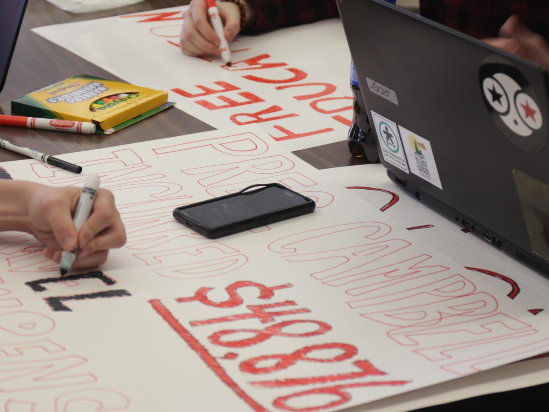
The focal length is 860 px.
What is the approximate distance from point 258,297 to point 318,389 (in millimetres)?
153

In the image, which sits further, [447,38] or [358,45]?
[358,45]

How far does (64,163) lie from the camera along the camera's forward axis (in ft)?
3.48

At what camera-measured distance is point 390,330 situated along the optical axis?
0.78 meters

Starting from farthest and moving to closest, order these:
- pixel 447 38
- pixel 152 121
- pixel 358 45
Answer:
1. pixel 152 121
2. pixel 358 45
3. pixel 447 38

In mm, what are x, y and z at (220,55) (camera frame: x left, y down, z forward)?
(96, -267, 1529)

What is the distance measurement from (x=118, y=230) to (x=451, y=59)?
1.19 ft

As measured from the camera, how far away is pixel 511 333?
77 cm

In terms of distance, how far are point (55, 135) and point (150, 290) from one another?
0.44 metres

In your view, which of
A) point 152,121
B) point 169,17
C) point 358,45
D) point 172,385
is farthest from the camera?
point 169,17

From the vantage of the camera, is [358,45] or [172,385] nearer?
[172,385]

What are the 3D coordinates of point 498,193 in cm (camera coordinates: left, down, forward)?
(-22, -1, 87)

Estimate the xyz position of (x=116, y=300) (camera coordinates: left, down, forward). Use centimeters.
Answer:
(15, 9, 80)

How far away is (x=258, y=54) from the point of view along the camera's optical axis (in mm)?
1555

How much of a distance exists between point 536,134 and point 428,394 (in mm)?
241

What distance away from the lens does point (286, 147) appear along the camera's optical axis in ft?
3.87

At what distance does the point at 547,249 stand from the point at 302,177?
0.33 meters

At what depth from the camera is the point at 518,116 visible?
76 centimetres

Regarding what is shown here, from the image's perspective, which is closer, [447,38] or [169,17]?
[447,38]

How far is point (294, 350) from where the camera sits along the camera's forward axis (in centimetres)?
73

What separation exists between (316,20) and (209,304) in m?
1.05

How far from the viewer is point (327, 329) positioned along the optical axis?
0.77 m

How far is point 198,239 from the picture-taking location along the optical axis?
3.04 ft
